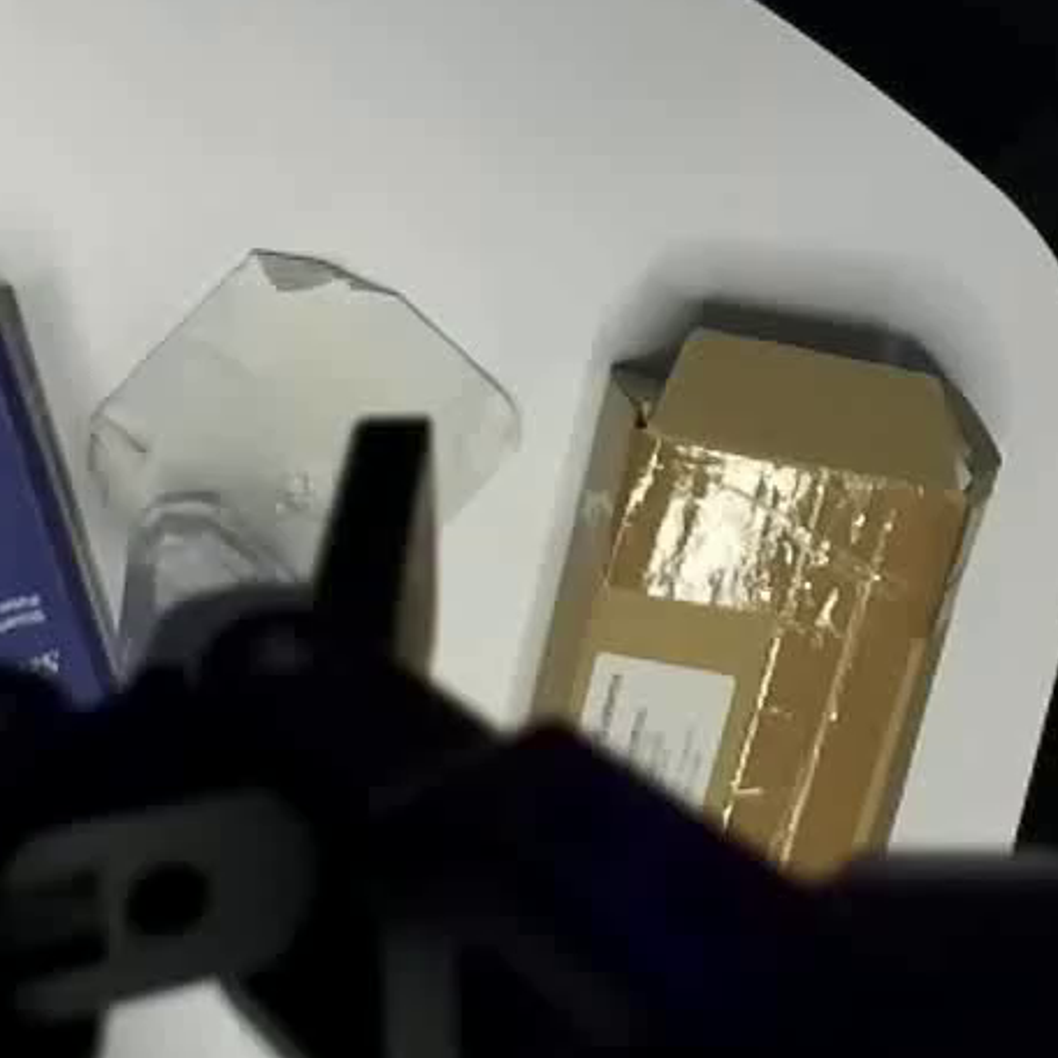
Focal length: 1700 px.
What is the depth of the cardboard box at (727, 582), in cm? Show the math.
True span ~ 14.0 cm
Edges: (573, 538), (938, 644)
Apparent span = sqrt((938 - 573)**2 + (644 - 538)**2) = 380 px
Depth = focal length * true span / apparent span = 1700 * 14.0 / 380 = 62.6 cm
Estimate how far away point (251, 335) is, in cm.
59.4
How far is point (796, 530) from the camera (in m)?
0.601
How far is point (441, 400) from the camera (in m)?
0.618
